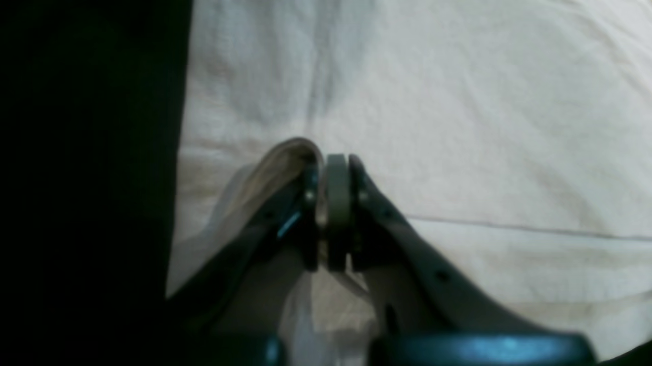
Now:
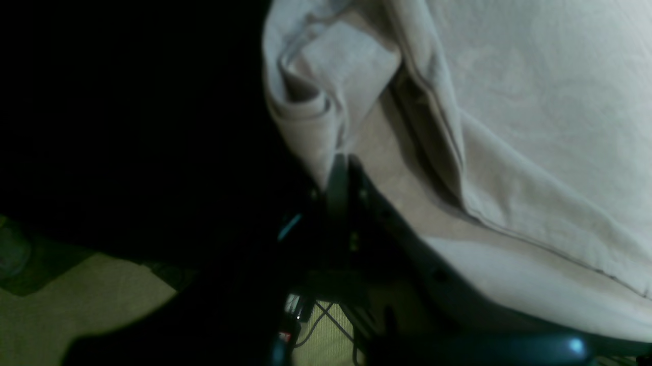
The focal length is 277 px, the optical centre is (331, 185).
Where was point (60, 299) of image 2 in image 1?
out of view
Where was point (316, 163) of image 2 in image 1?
moved
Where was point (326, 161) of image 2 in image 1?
moved
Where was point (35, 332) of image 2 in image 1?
out of view
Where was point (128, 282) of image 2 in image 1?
out of view
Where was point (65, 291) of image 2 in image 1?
out of view
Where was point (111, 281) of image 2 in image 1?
out of view
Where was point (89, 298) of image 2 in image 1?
out of view
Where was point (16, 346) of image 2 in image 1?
out of view
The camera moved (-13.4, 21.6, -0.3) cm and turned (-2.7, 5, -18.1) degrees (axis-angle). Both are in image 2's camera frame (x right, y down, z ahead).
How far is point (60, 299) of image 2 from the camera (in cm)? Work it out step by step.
Match in image 1: out of view, so can't triangulate
Depth by eye ≈ 67.9 cm
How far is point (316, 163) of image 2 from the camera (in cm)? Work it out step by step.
Match in image 1: it moved, so can't triangulate
Depth by eye ≈ 10.9 cm
